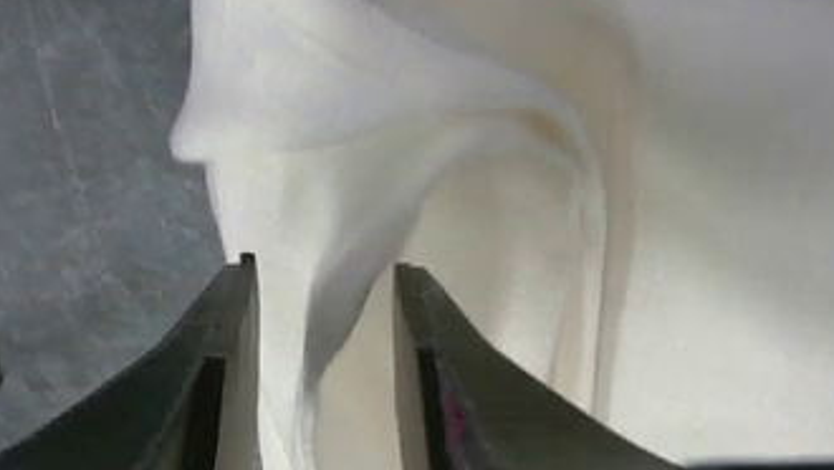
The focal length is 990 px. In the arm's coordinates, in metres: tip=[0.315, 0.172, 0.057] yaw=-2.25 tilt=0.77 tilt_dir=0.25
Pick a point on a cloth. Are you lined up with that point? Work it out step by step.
Cloth: pixel (774, 213)
Where the gripper would land if lowered straight down: (380, 250)
Gap right in the image ≈ 0.052 m
Gap up in the image ≈ 0.012 m
Image right, in the arm's axes = (cos(yaw), sin(yaw)) = (cos(-2.25), sin(-2.25)) = (-0.628, -0.778)
Image up, in the arm's axes = (-sin(yaw), cos(yaw)) = (0.778, -0.628)
Move = gap right × image right + gap up × image up = 0.052 × (-0.628, -0.778) + 0.012 × (0.778, -0.628) = (-0.023, -0.048) m
New position = tip + move = (0.315, 0.172) + (-0.023, -0.048) = (0.292, 0.124) m
Length of the move = √((-0.023)² + (-0.048)²) = 0.053 m
Lined up (within 0.02 m)? 0.053 ≥ 0.02, so no
